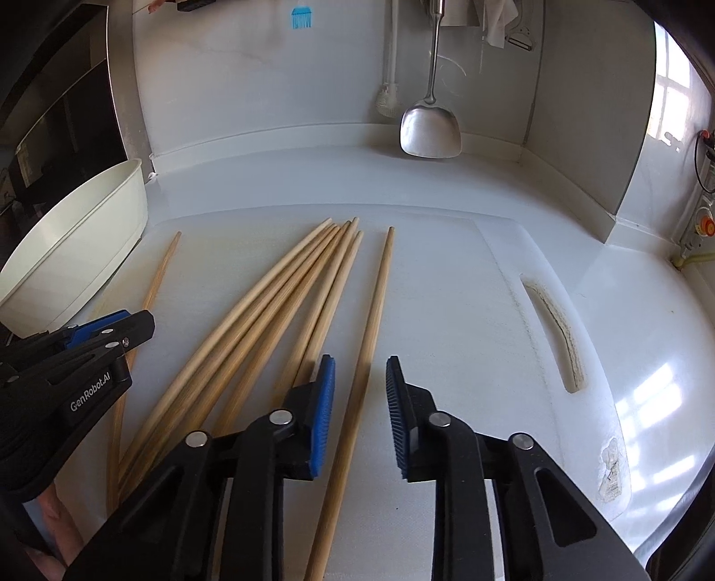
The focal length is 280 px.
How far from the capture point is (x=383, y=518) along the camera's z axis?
85mm

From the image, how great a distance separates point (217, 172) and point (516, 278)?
416 millimetres

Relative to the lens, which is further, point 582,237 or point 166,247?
point 582,237

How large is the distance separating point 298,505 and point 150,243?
262 millimetres

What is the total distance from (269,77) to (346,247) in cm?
38.0

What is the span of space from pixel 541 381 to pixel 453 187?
25.5 centimetres

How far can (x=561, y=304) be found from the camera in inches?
6.45

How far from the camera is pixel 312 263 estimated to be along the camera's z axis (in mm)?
175

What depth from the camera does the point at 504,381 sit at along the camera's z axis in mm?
126

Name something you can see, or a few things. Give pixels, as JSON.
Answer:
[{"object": "white counter", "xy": [648, 358]}]

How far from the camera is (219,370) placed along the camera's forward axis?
0.122 metres

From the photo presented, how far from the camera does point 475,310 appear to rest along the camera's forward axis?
0.515ft

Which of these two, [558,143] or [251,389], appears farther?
[558,143]

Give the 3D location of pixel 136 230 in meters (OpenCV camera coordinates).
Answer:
(-0.240, -0.081, 0.216)

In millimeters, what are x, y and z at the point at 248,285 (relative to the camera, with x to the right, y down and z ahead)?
(-72, -13, 168)

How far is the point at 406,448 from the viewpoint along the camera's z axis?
7.0cm

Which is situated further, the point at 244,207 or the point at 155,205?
the point at 155,205

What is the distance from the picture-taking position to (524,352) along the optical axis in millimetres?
137
